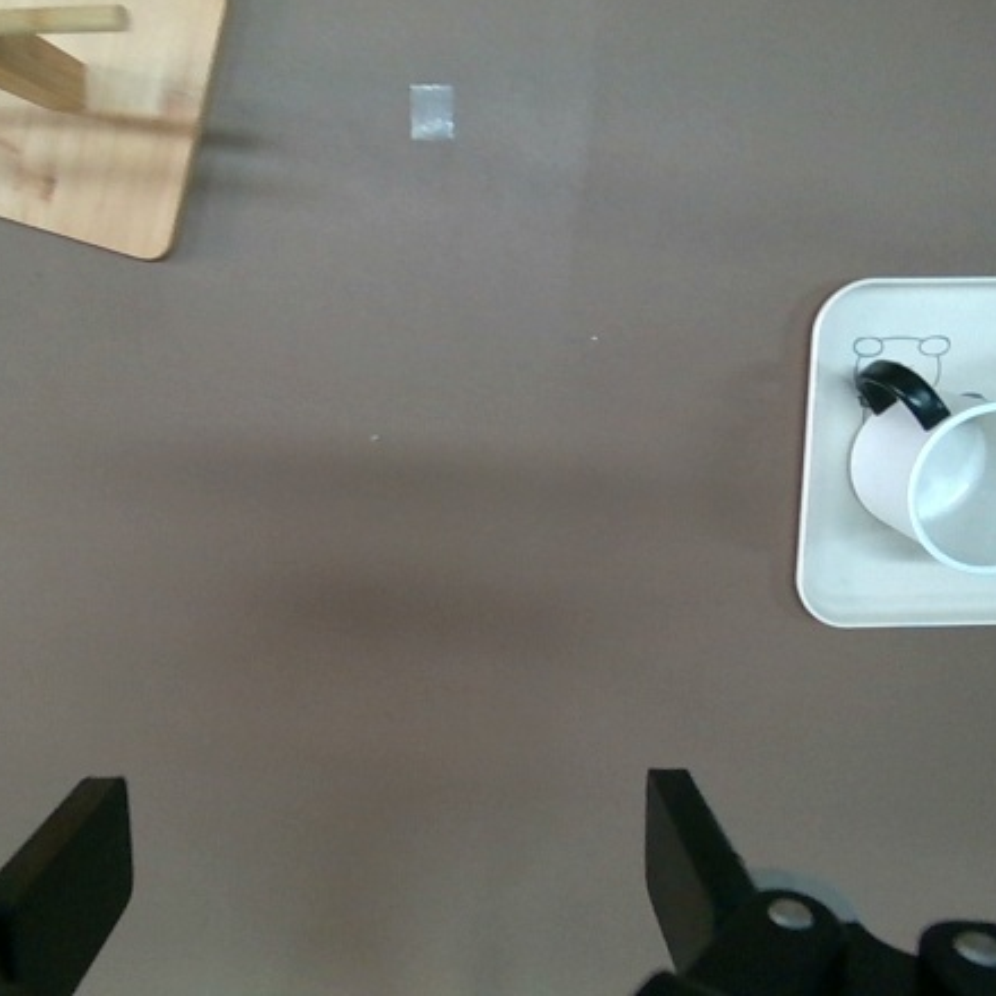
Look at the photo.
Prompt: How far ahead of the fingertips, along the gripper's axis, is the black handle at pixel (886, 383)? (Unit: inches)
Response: 12.6

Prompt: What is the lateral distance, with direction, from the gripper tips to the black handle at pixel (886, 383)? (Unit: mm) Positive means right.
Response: 249

